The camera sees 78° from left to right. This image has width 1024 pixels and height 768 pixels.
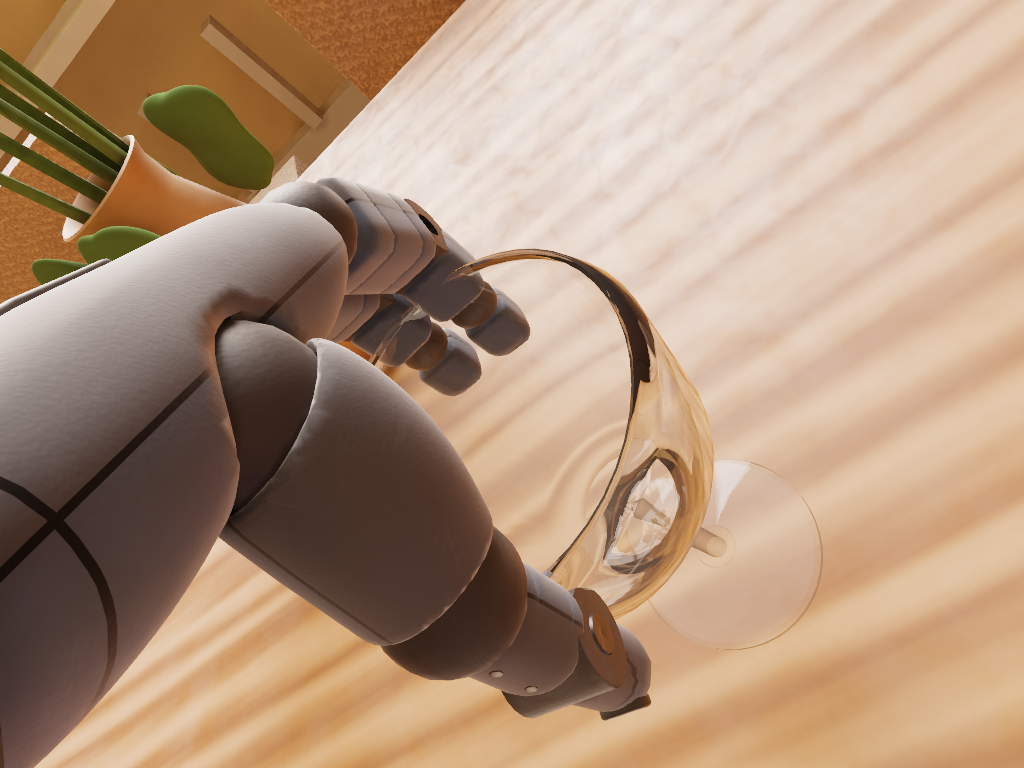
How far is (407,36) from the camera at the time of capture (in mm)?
849

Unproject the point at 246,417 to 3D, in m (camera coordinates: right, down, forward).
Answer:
(-0.028, 0.004, 0.067)

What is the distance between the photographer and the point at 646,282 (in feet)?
1.31

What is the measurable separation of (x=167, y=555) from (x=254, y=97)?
2759 mm

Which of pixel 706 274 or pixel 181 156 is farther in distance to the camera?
pixel 181 156

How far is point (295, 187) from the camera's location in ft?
0.36

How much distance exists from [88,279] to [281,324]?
0.02m

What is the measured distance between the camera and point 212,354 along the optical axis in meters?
0.07

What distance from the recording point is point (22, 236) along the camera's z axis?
101.4 centimetres

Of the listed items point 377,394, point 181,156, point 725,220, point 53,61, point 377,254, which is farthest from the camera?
point 181,156

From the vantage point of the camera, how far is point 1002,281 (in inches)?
11.01

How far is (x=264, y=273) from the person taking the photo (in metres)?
0.08

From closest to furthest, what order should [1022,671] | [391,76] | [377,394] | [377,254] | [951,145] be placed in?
[377,394] < [377,254] < [1022,671] < [951,145] < [391,76]

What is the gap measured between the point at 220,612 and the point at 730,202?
0.51 metres

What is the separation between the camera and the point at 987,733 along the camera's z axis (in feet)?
0.74

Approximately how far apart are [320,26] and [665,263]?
0.66 metres

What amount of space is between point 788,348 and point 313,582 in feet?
1.00

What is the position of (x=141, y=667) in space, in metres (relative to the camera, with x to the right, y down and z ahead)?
(-0.334, 0.256, 0.572)

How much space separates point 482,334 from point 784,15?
0.39 metres

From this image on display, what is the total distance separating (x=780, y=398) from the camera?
31.8 centimetres

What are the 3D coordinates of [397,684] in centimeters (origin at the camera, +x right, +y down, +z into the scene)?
(-7.1, 18.6, 39.2)

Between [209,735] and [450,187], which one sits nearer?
[209,735]
